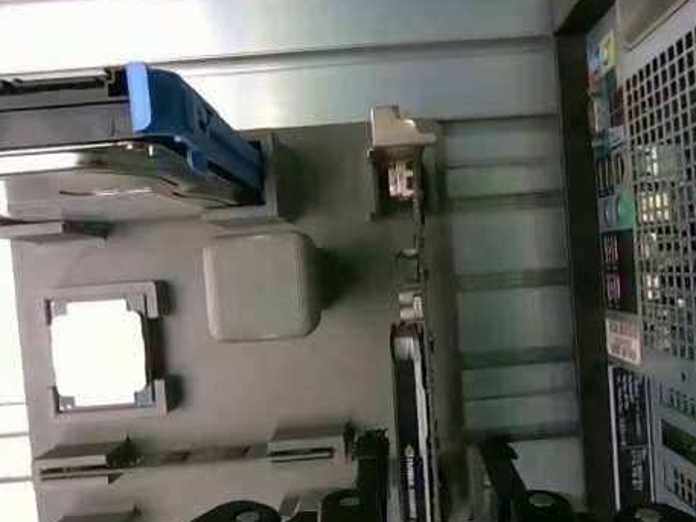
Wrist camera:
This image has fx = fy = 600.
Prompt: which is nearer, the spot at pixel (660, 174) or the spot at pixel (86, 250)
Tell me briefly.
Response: Pretty sure it's the spot at pixel (660, 174).

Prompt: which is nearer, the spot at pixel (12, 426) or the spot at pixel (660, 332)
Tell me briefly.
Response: Pretty sure it's the spot at pixel (660, 332).

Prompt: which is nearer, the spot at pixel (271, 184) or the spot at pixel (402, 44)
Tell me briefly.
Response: Pretty sure it's the spot at pixel (271, 184).

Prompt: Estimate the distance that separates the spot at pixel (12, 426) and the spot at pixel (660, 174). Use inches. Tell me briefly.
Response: That's roughly 13.0 in.

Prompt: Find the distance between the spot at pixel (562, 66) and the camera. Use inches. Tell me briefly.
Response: Depth: 11.1 in.

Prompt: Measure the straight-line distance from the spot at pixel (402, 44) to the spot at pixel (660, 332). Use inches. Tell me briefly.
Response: Roughly 7.2 in.

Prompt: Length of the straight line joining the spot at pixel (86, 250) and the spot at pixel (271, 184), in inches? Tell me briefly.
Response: About 4.3 in apart.

